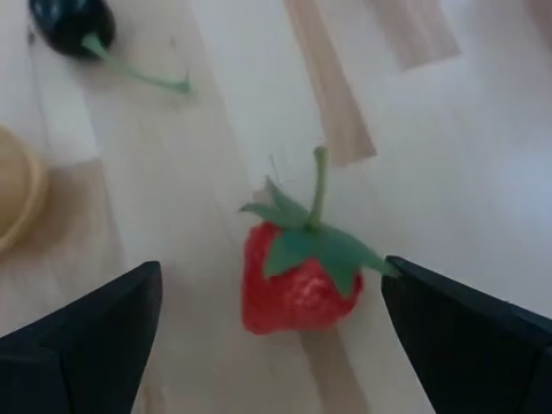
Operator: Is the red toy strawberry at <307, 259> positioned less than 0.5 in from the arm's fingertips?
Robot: Nope
